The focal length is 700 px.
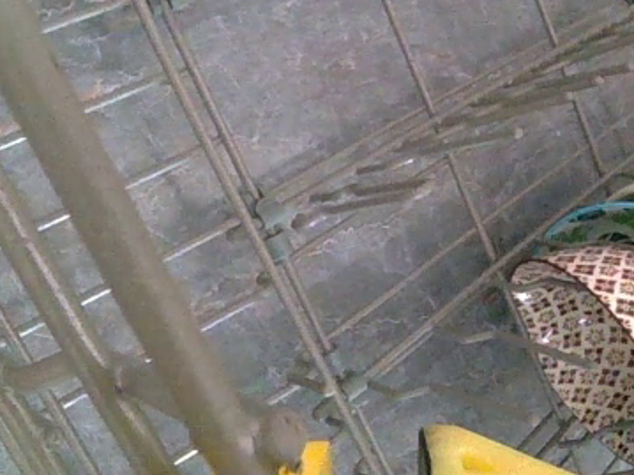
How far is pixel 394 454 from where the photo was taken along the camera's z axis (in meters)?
0.362

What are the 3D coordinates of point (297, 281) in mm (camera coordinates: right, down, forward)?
(-9, 21, 335)

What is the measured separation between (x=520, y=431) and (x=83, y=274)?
26.5cm

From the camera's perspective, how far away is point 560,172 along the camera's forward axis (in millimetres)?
442

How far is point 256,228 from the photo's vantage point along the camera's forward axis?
12.86 inches

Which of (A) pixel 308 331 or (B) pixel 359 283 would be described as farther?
(B) pixel 359 283

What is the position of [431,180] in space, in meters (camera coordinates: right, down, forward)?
(0.064, -0.032, 0.384)

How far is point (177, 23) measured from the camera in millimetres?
314

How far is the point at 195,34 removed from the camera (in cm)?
31.9

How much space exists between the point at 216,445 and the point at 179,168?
25.9 centimetres

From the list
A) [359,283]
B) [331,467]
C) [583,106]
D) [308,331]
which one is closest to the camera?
[331,467]

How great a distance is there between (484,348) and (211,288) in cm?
17.1

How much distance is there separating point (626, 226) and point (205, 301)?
20.0 centimetres

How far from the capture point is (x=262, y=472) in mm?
64

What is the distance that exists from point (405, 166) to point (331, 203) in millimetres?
53

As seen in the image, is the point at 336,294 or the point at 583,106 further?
the point at 583,106

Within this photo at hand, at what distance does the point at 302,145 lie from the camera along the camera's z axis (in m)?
0.344

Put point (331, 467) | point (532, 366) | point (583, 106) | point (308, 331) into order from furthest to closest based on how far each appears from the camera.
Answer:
point (583, 106) → point (532, 366) → point (308, 331) → point (331, 467)

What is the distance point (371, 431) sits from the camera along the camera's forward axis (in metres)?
0.353

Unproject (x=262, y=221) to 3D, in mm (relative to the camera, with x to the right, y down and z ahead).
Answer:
(-25, -8, 329)

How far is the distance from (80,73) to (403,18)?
18.0 cm

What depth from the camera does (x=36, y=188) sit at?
282mm

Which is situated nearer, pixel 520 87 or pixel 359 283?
pixel 359 283
